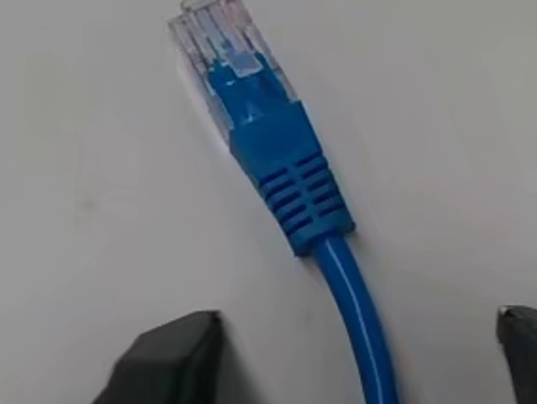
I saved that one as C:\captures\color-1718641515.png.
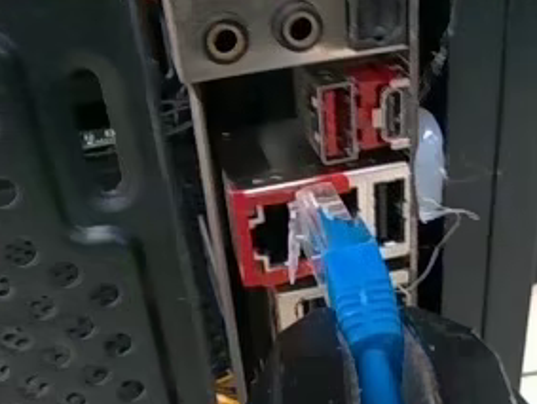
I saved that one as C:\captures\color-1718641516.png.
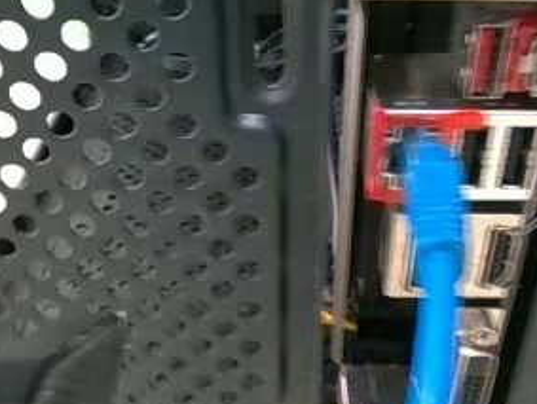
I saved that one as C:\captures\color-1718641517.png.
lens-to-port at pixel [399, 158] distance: 13.6cm
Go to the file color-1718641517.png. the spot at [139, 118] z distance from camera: 12.9cm
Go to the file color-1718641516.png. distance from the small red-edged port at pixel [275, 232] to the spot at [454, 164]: 3.3cm
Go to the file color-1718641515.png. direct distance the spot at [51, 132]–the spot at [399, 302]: 5.8cm
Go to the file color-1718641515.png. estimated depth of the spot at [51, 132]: 11.4cm
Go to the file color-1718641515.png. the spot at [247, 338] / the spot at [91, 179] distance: 3.3cm
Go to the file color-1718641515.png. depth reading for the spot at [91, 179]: 11.2cm
